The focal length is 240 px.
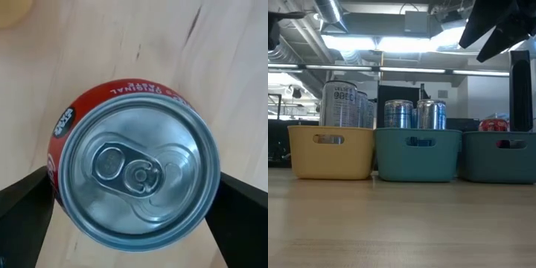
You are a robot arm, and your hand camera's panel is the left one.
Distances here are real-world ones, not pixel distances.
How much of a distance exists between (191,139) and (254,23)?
0.174 meters

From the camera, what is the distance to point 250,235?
7.6 cm

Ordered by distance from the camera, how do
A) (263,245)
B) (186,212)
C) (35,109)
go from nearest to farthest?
(263,245), (186,212), (35,109)

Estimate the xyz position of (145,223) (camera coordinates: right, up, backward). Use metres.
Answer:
(0.004, -0.033, -0.090)

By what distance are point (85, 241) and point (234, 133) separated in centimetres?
16.3

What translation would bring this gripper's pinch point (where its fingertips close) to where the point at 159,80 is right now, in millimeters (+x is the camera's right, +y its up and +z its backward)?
(27, 63, -92)

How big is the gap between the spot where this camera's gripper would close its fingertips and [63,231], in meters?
0.125

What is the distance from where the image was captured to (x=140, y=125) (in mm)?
85

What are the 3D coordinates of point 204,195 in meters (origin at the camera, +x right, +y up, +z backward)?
(0.025, -0.022, -0.092)

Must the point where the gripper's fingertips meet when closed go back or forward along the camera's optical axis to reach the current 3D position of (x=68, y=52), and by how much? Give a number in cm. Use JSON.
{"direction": "forward", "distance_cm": 7.0}

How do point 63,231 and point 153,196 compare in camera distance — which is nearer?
point 153,196

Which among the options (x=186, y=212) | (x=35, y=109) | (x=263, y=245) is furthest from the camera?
(x=35, y=109)

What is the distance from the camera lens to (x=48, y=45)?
0.574 feet

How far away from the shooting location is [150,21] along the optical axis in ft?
0.629

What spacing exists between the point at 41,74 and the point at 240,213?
158mm

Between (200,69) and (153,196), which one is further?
(200,69)

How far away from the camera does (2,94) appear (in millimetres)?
172

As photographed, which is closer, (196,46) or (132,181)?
(132,181)

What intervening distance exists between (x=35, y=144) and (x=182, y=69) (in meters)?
0.134

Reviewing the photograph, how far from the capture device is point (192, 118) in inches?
3.44

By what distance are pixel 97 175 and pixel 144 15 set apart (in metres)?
0.151

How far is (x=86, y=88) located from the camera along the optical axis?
0.613ft

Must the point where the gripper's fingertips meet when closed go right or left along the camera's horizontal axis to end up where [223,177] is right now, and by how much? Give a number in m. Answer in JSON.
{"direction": "right", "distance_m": 0.041}

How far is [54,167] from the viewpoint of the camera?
0.276ft

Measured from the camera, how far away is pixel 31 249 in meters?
0.078

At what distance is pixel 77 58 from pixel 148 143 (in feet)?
0.405

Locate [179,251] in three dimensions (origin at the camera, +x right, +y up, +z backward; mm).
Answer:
(42, -110, -233)
